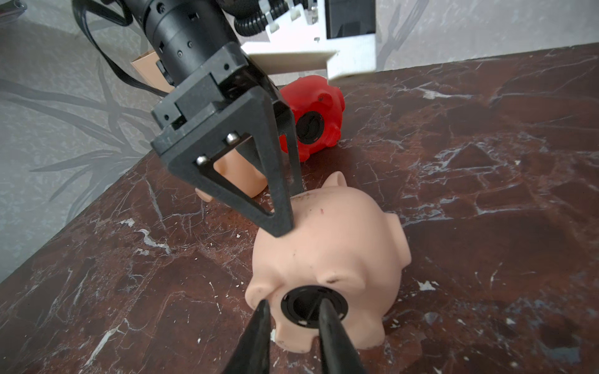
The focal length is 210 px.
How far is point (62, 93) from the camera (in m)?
0.506
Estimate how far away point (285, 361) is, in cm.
18.1
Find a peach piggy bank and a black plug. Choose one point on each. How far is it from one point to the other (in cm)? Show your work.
Peach piggy bank: pixel (330, 246), depth ≈ 12.2 cm
Black plug: pixel (301, 306), depth ≈ 12.9 cm
Difference in the image plane ≈ 4.0 cm
Depth difference = 12.9 - 12.2 = 0.7 cm
Straight-line distance = √(difference in the image plane² + depth difference²) = √(4.0² + 0.7²) = 4.1 cm
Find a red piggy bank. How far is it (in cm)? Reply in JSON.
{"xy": [311, 96], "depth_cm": 27.5}
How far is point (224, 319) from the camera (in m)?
0.222
